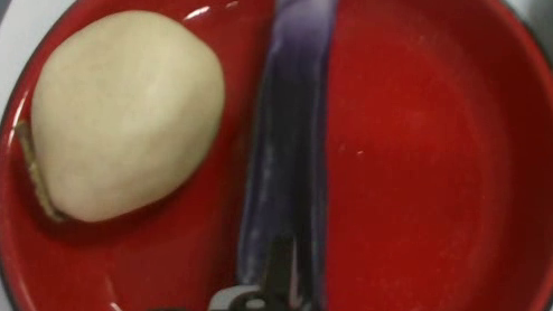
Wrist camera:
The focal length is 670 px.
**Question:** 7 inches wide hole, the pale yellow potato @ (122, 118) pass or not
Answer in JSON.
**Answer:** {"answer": true}

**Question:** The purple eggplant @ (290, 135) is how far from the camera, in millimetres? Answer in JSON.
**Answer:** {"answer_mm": 277}

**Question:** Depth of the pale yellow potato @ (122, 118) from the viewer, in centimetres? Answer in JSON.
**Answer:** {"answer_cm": 25.7}

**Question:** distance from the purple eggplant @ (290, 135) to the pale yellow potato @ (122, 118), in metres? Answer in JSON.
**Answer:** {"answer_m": 0.066}

